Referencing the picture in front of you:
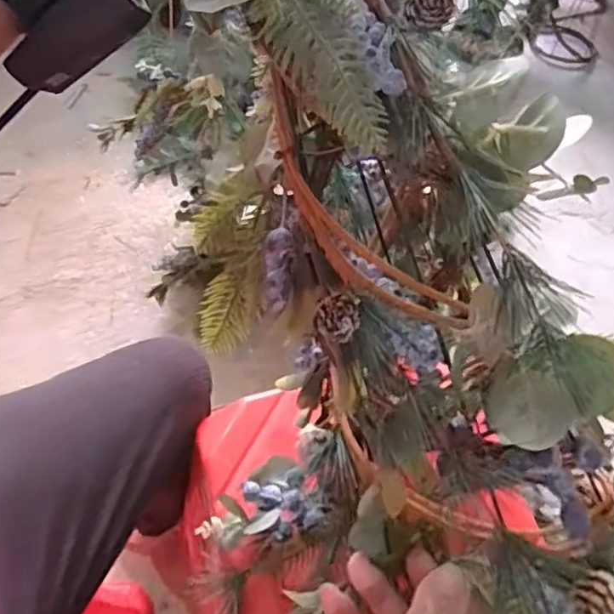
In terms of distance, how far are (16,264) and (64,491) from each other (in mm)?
912

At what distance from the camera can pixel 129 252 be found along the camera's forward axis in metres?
1.290

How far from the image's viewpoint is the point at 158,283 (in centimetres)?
122.4

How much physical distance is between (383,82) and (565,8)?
1.846 meters

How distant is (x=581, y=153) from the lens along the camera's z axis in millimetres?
1677

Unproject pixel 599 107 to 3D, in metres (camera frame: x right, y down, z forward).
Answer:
(0.866, -0.599, 1.771)

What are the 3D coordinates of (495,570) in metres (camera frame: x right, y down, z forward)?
(0.102, 0.136, 0.374)

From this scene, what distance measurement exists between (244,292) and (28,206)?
3.735 feet

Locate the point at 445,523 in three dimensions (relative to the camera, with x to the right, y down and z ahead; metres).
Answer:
(0.078, 0.117, 0.388)

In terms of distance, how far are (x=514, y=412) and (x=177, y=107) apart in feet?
2.795

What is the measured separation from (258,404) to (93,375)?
0.155 m

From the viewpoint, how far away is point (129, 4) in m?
0.293

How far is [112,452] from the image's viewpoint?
0.548m

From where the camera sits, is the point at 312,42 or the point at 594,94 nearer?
the point at 312,42

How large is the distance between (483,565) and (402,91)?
0.859ft

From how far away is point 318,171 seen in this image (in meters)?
0.409

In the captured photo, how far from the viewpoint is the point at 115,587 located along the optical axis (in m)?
0.978

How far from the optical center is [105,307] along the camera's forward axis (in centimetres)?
122.7

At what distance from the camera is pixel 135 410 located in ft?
1.889
